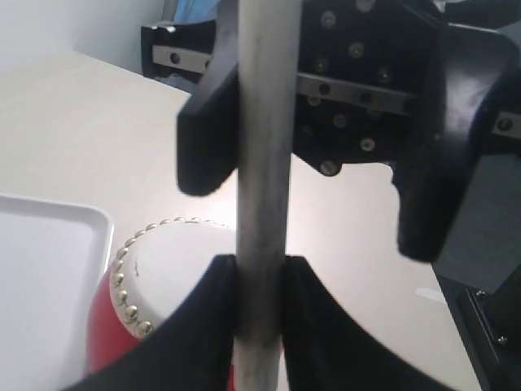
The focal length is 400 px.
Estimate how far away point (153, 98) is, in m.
0.748
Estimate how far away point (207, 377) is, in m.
0.062
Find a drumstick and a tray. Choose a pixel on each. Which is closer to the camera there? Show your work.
Drumstick: at (262, 147), depth ≈ 9.3 cm
Tray: at (49, 270), depth ≈ 35.9 cm
Compare the depths: 9.3 < 35.9
Closer to the camera: drumstick
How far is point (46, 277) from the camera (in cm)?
35.1
